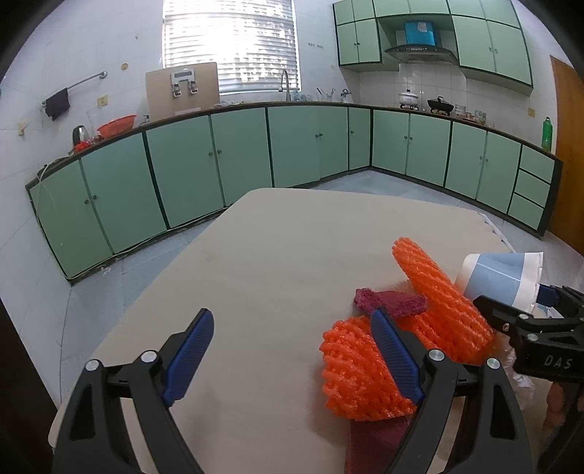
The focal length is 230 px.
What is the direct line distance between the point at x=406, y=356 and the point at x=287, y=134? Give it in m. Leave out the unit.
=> 1.775
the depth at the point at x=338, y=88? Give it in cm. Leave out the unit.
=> 219.9
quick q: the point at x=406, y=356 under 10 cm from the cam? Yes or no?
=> yes
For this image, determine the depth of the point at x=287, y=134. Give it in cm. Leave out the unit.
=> 158.0
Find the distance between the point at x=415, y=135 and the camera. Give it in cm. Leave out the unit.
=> 176.2
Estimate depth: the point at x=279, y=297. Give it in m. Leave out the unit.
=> 0.222
